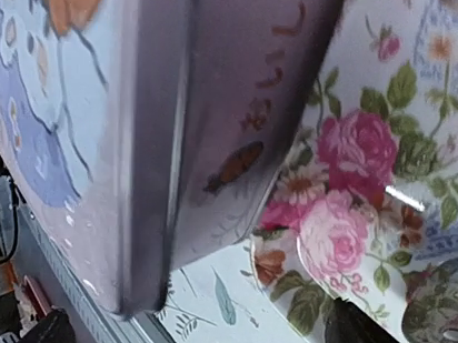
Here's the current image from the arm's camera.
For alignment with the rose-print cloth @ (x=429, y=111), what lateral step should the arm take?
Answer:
5.8 centimeters to the right.
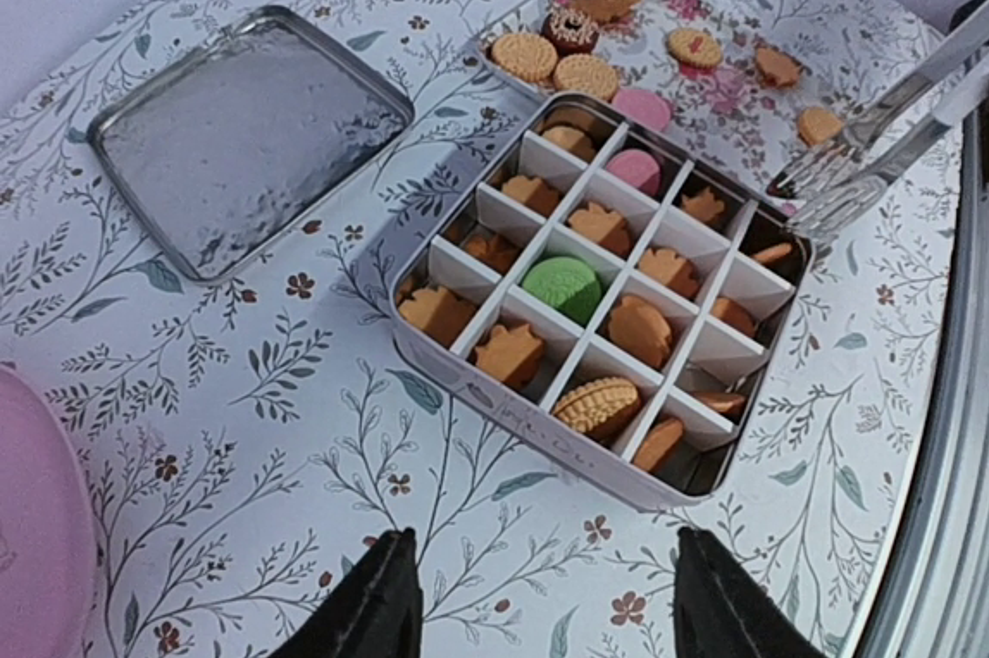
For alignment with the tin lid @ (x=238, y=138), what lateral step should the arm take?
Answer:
20.6 centimeters to the left.
